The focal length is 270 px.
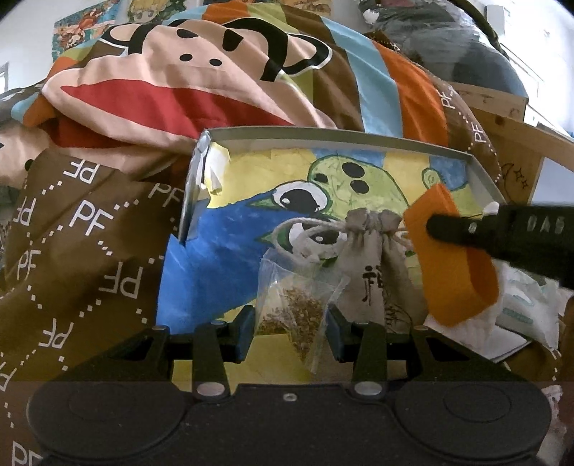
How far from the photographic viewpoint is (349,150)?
0.291m

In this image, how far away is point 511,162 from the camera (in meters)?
0.443

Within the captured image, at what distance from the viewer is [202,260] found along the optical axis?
7.59 inches

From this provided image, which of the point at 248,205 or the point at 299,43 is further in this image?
the point at 299,43

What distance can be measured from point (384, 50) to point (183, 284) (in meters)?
0.441

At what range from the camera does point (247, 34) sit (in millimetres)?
282

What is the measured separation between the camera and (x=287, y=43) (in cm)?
28.8

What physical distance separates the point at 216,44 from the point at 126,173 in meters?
0.197

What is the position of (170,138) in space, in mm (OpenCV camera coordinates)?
(-123, -111, 240)

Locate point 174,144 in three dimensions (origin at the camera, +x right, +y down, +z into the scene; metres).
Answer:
(-0.119, -0.105, 0.246)

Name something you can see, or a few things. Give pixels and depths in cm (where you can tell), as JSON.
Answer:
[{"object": "painted box", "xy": [323, 138], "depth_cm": 27.9}, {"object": "monkey duvet", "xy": [179, 93], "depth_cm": 23.5}, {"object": "clear herb sachet", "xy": [295, 315]}]

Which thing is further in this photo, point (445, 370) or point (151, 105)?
point (151, 105)

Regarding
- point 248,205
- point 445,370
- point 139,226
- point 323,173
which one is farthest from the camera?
point 323,173

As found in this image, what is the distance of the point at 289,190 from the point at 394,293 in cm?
13.9

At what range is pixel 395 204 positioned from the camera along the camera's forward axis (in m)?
0.269

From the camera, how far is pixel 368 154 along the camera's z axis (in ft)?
0.963

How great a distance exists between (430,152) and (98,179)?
0.386 meters

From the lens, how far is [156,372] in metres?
0.062
